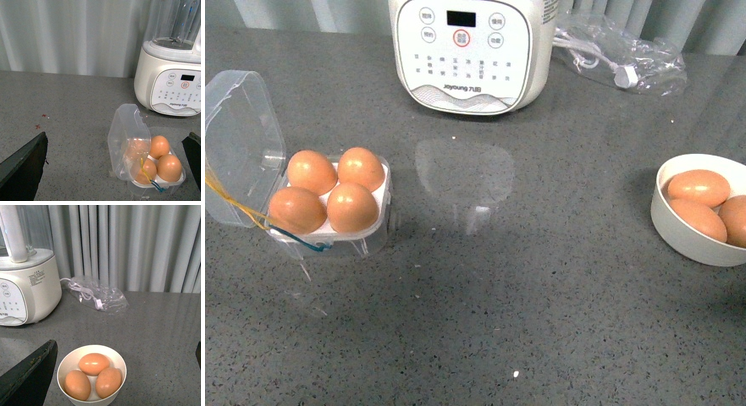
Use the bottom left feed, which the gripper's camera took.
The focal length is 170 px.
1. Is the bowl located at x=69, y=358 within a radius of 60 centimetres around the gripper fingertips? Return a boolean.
True
